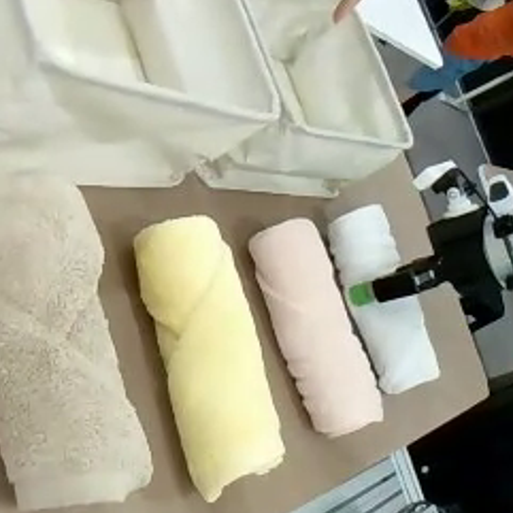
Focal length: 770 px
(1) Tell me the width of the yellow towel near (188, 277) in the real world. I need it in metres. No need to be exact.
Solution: Around 0.07m.
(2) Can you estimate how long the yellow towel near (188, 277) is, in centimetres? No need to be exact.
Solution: Around 21cm.
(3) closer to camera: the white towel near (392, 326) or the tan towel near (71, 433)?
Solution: The tan towel.
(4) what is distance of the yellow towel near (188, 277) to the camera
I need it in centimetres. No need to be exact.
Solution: Around 59cm.
